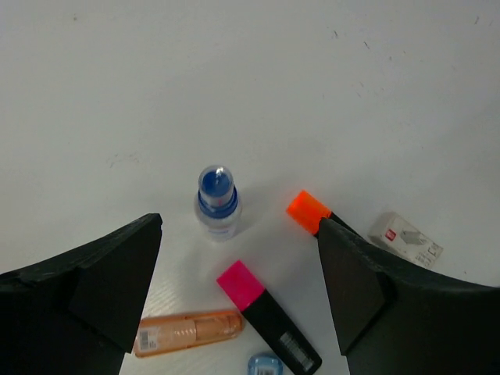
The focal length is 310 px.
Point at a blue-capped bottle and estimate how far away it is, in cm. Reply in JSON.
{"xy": [216, 202], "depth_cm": 16.1}
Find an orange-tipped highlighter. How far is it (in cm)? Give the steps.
Pixel: (308, 212)
Edge pixels: (310, 233), (330, 209)
Apparent size = √((330 - 310)² + (233 - 209)²) = 31 px
True size ≈ 2.7 cm
Depth = focal length · true size / apparent size = 310 · 2.7 / 31 = 27.0 cm
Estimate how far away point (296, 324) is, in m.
0.254
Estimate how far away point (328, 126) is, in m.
0.308
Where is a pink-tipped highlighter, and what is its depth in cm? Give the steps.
Pixel: (266, 316)
Edge pixels: (257, 331), (283, 310)
Apparent size = √((283 - 257)² + (331 - 310)²) = 33 px
True size ≈ 2.6 cm
Depth = focal length · true size / apparent size = 310 · 2.6 / 33 = 24.4 cm
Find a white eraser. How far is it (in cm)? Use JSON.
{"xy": [405, 240], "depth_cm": 26.5}
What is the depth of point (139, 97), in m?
0.298
